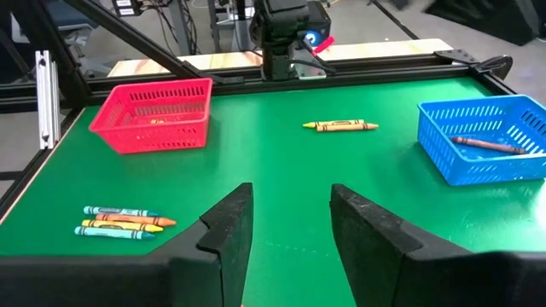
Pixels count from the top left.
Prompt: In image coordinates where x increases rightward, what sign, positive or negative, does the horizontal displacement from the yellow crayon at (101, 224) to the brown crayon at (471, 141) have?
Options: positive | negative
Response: positive

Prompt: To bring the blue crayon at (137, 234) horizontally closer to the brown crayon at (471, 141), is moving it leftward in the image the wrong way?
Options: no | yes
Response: yes

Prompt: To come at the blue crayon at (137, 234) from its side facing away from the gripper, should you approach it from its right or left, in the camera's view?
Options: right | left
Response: left

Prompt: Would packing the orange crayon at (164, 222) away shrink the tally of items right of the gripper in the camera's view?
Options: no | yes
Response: no

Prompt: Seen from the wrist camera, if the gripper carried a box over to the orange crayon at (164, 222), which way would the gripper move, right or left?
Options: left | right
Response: left

